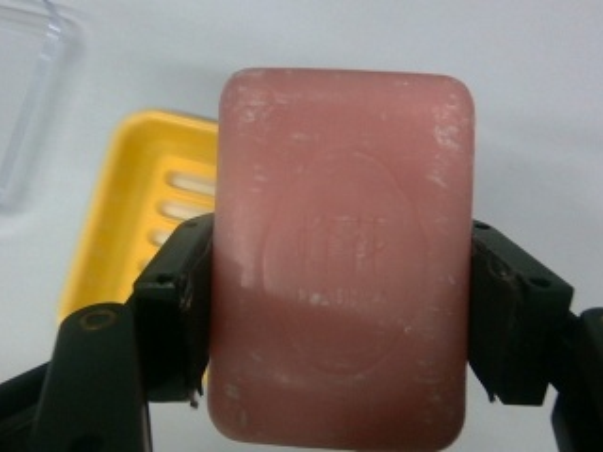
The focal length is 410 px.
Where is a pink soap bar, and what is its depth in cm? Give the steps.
Location: (342, 240)
Edges: (213, 255), (467, 263)
Span in the image = √((467 − 213)² + (263 − 255)²) = 254 px
True span ≈ 5.2 cm
Distance from the camera = focal length × true span ÷ span in the image = 410 × 5.2 ÷ 254 = 8.4 cm
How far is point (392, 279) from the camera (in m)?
0.081
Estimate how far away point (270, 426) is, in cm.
8.2
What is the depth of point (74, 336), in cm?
6.5
